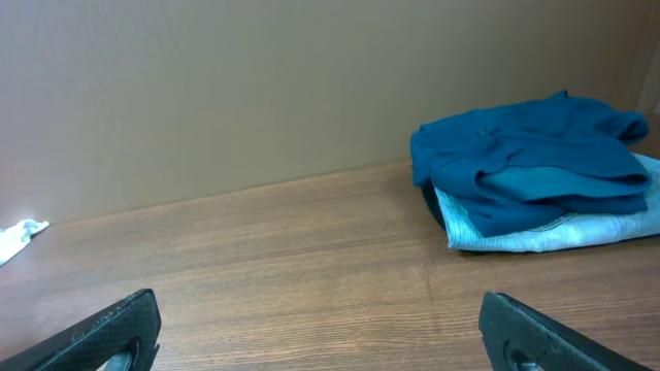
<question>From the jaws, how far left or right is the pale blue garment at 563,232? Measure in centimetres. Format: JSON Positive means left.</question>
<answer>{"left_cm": -23.8}</answer>
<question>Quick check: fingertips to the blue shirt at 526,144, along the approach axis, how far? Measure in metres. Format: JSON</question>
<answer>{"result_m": 0.296}</answer>
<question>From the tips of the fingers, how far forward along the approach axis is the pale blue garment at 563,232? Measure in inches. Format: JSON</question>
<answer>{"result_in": 8.4}</answer>
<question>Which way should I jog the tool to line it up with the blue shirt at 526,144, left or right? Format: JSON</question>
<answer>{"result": "right"}</answer>
